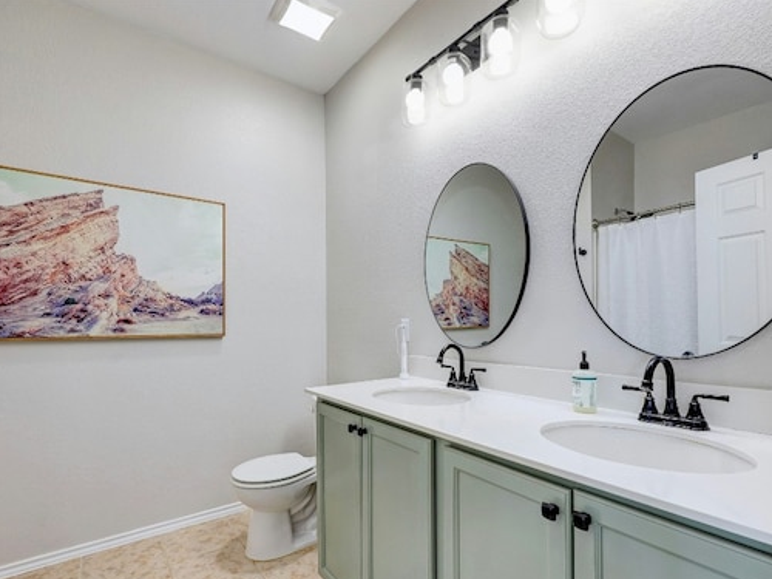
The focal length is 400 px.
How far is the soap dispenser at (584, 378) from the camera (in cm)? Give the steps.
Edge pixels: (584, 350), (584, 413)
Real span ≈ 19.9 cm
Span in pixels = 413 − 350 = 63 px
Distance from the camera = focal length × real span / span in pixels = 400 × 19.9 / 63 = 126.3 cm
